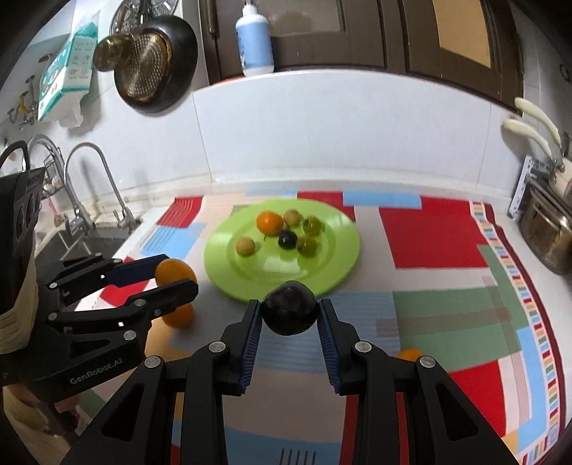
[request] how wide the dark fruit near (289, 310) is, in cm? Reply in plain English.
[reply] About 2.9 cm, judging by the image.
[request] Which is the more faraway one, the dark fruit near (289, 310) or the soap bottle? Reply in plain English.
[reply] Looks like the soap bottle.
[request] From this vantage point, how far off is the green plate, in cm? Reply in plain English.
[reply] 26.9 cm from the camera.
